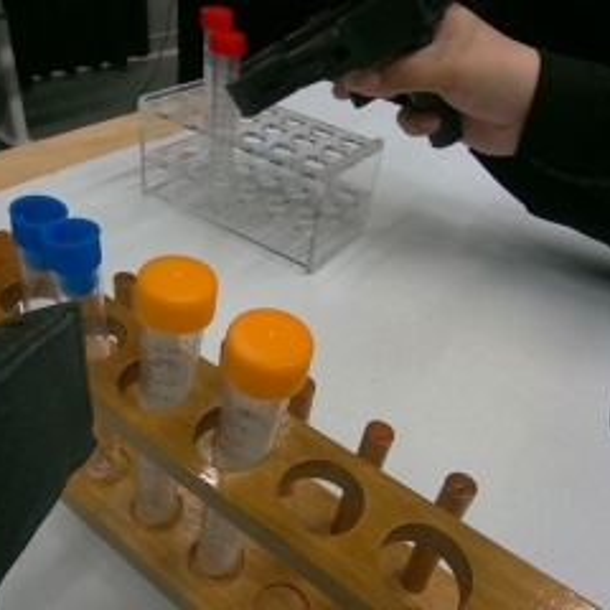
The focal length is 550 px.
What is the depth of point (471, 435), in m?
0.277
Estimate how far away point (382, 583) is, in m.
0.127
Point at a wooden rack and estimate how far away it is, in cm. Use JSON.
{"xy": [354, 545], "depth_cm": 13.4}
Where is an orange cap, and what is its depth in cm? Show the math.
Position in the image: (174, 298)
Edges: (134, 287), (215, 301)
Span in pixels = √((215 - 134)² + (301 - 287)²) = 82 px
Physical span ≈ 2.0 cm
Depth = focal length × physical span / span in pixels = 550 × 2.0 / 82 = 13.4 cm
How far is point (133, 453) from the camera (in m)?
0.227
